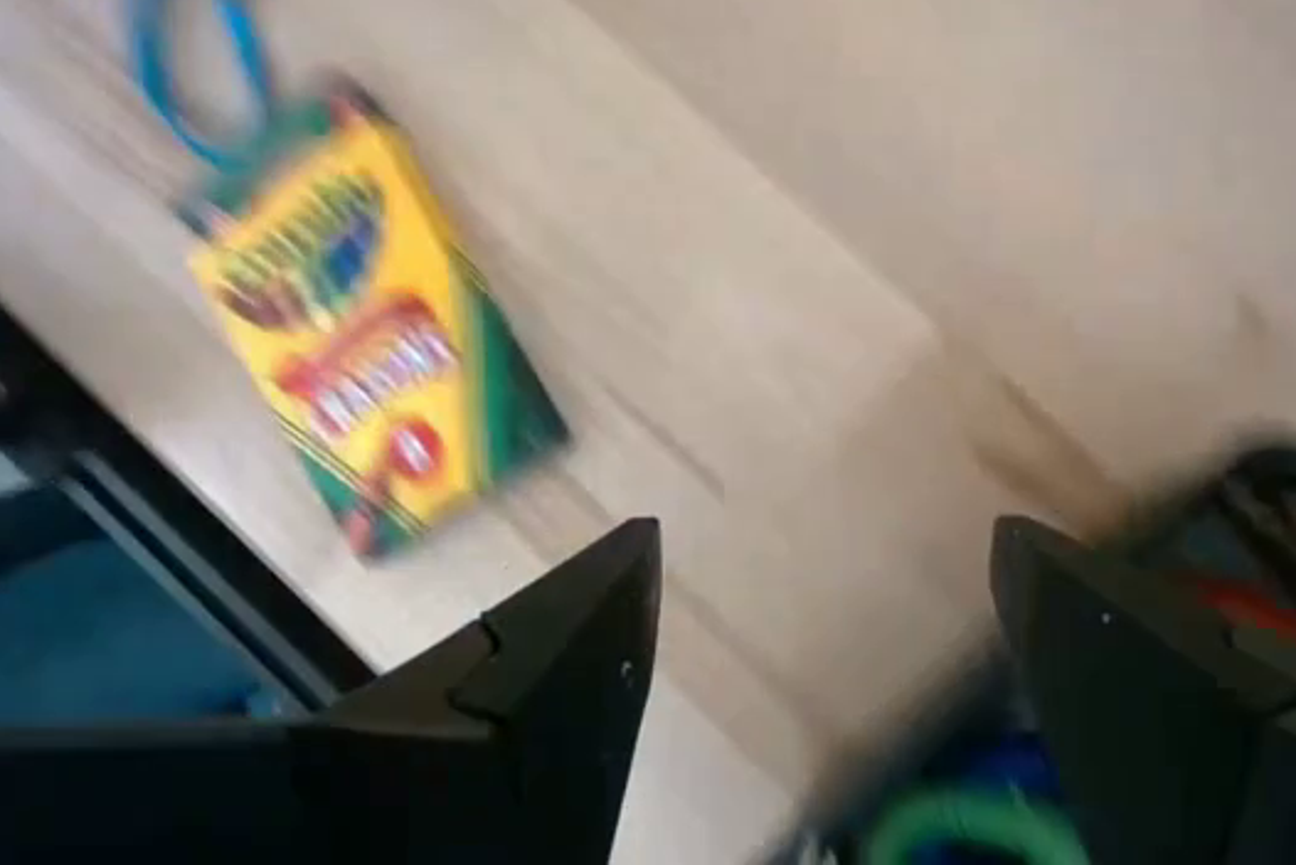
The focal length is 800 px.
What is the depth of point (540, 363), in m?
0.214
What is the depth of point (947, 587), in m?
0.198
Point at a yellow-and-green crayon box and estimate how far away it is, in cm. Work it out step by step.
Position in the image: (395, 375)
Edges: (263, 145), (464, 502)
Size in pixels = sqrt((464 - 263)^2 + (502 - 145)^2) = 410 px
True size: about 11.5 cm
Depth = focal length * true size / size in pixels = 800 * 11.5 / 410 = 22.4 cm
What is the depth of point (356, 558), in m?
0.237
